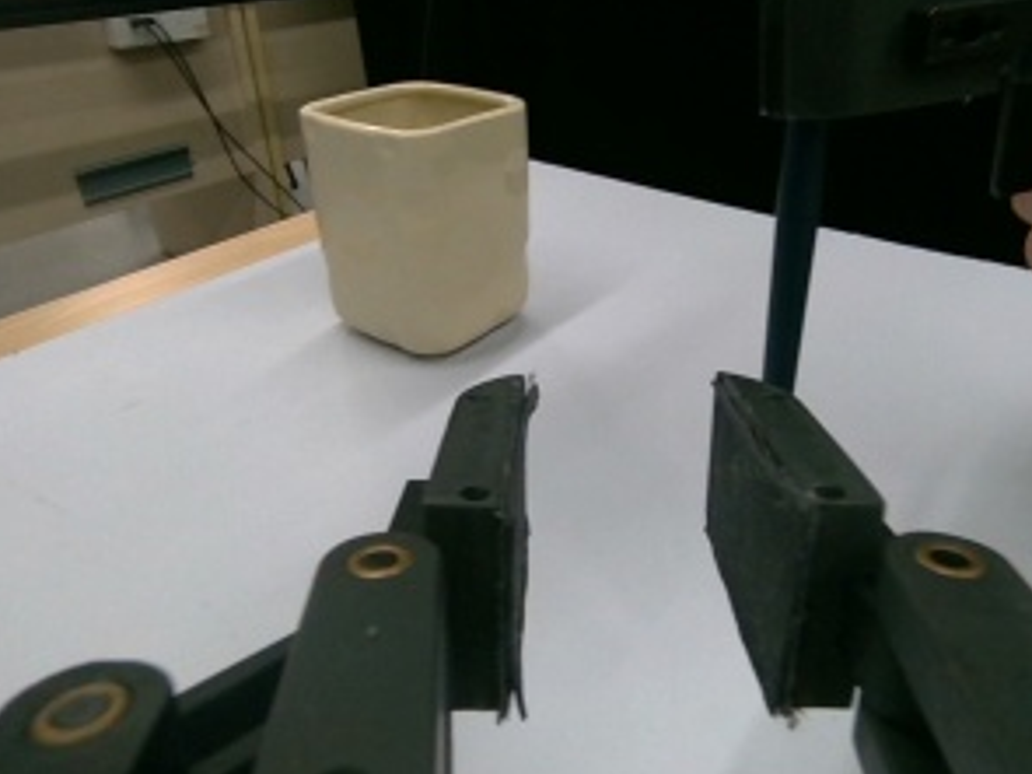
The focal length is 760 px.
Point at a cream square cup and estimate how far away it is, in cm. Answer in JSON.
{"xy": [414, 145], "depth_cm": 29.9}
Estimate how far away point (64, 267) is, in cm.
194.6
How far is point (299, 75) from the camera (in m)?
1.518
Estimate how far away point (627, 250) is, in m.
0.473
